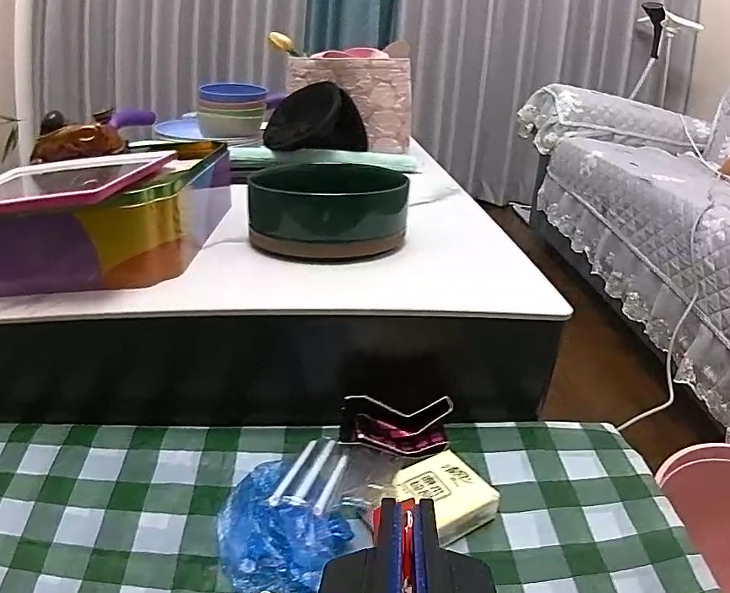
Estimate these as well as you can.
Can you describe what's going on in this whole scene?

This looks like a living room with a white-topped table holding a green bowl, a colourful tin and various other items. In front of it is a checked cloth with some crumpled plastic and a pale yellow packet near the gripper. A sofa with a quilted, frilled cover stands on the right, and long curtains hang at the back.

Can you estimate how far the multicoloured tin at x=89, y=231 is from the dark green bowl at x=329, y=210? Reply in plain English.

Just about 18.7 centimetres.

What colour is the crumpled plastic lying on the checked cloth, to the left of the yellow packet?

The crumpled plastic is blue.

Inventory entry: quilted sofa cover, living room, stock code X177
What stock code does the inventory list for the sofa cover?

The stock code listed for the sofa cover is X177.

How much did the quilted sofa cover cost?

The photo doesn't show what the sofa cover cost, so I can't tell.

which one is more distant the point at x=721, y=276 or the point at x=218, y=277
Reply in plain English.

Probably the point at x=721, y=276.

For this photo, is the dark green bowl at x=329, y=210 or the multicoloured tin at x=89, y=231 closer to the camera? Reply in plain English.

Looks like the multicoloured tin.

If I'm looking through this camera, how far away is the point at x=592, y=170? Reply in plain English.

That's 134.2 centimetres.

